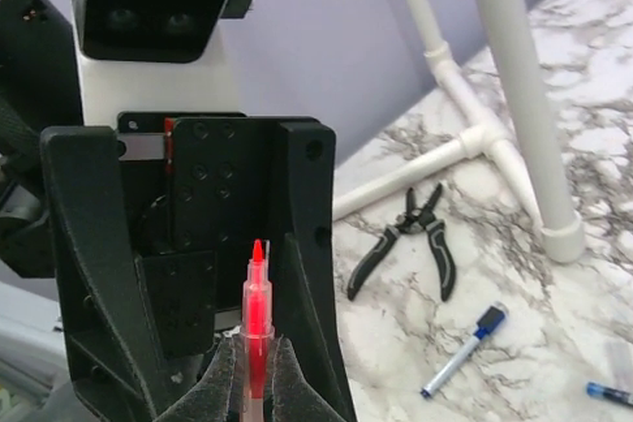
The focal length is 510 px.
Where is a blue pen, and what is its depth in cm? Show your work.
Position in the image: (492, 318)
Edge pixels: (424, 396), (503, 306)
Apparent span = sqrt((503 - 424)^2 + (396 - 306)^2) = 120 px
Real span ≈ 10.9 cm
Depth = focal length * real span / apparent span = 510 * 10.9 / 120 = 46.3 cm
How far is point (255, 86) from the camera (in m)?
0.680
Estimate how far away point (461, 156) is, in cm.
59.6
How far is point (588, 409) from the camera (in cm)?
38.4
